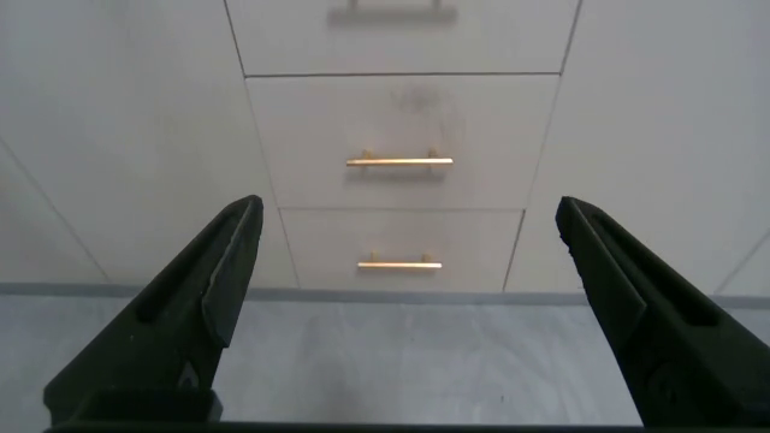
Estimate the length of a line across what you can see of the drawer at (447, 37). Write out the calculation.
Actual span ≈ 40.6 cm
Edge pixels: (236, 37), (568, 37)
Apparent span = 568 - 236 = 332 px
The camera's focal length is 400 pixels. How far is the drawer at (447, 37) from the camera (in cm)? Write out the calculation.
Depth = focal length * actual span / apparent span = 400 * 40.6 / 332 = 48.9 cm
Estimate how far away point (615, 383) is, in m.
0.788
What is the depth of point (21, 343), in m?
0.819
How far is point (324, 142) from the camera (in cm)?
58.5
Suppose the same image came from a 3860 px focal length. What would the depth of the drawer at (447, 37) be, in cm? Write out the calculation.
Depth = focal length * actual span / apparent span = 3860 * 40.6 / 332 = 472.0 cm
